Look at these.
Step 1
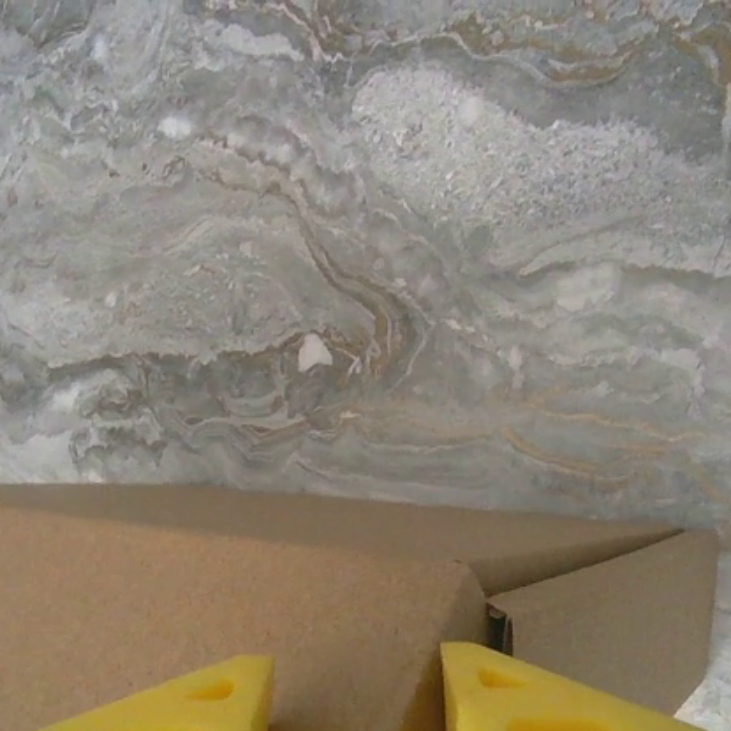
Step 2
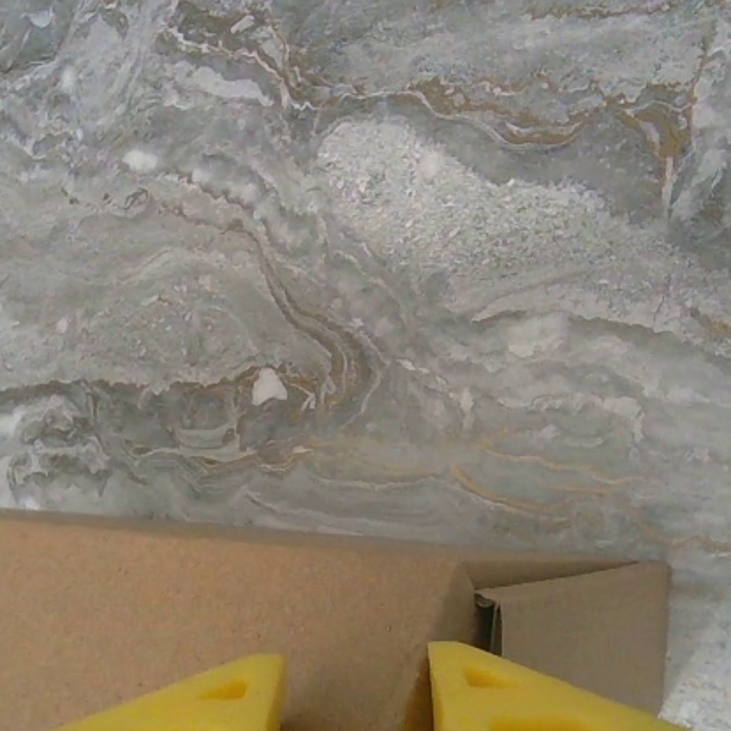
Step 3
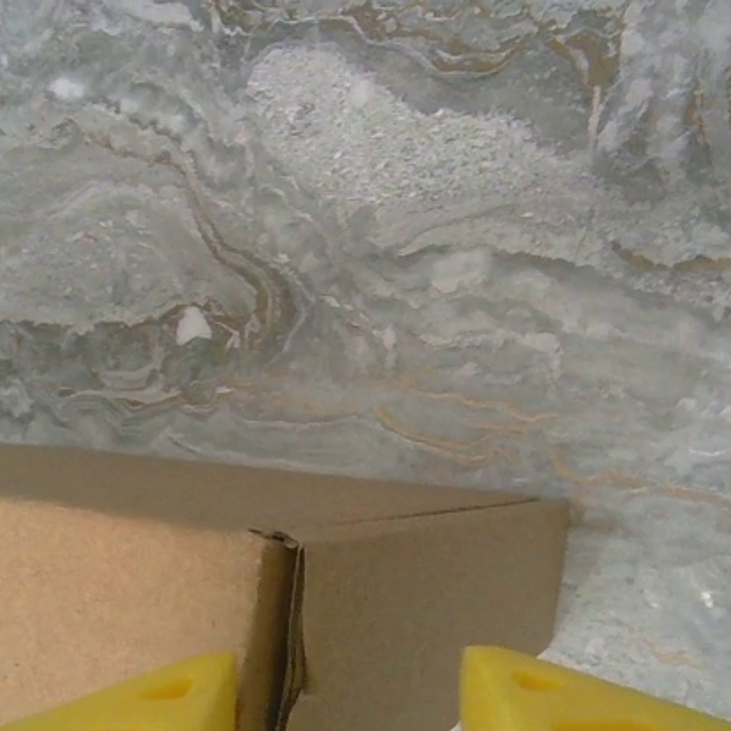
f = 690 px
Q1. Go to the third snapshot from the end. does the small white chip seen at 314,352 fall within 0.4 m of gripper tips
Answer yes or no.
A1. Yes

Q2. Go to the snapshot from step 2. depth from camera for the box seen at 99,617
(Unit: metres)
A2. I'd say 0.128 m.

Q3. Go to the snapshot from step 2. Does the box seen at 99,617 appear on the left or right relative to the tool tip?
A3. My answer: left.

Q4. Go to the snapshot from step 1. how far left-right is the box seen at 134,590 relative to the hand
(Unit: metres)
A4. Approximately 0.041 m left.

